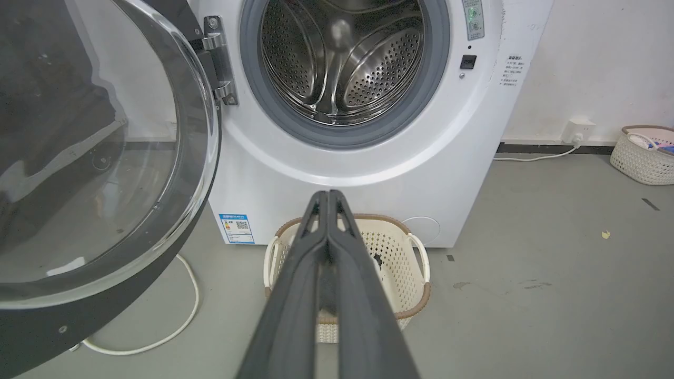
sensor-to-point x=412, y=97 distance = 456 mm.
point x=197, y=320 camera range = 550 mm.
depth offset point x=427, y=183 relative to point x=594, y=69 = -339 mm.
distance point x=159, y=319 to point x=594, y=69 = 1544 mm.
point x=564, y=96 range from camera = 942 mm.
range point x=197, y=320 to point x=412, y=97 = 636 mm.
